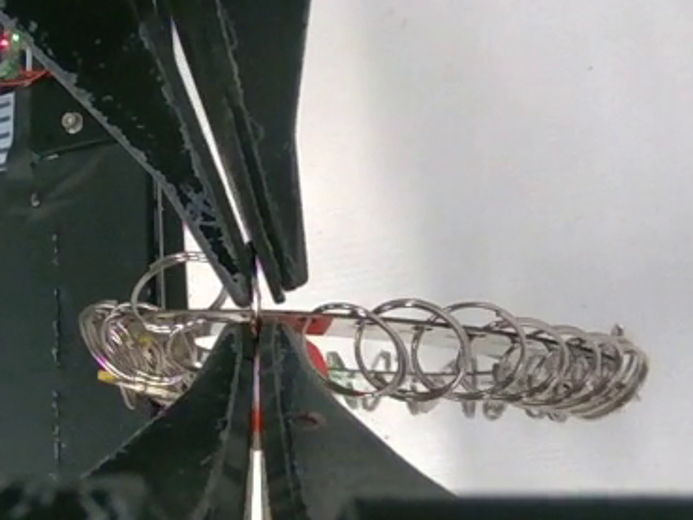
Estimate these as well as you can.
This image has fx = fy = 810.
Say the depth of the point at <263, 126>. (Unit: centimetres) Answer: 12.3 centimetres.
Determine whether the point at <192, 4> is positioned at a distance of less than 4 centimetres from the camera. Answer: Nope.
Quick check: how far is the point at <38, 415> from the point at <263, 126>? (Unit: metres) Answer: 0.404 metres.
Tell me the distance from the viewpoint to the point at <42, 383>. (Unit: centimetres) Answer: 47.5 centimetres.
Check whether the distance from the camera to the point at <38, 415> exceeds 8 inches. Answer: Yep.
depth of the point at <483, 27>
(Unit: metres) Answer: 0.457 metres.
